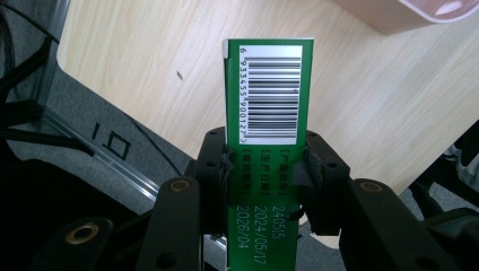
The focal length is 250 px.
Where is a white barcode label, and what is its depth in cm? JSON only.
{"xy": [270, 63], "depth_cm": 8.3}
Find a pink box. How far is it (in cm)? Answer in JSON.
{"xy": [394, 16], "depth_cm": 23.1}
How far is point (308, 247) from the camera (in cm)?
114.1
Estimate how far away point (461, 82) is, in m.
0.306
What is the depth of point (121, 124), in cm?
119.3
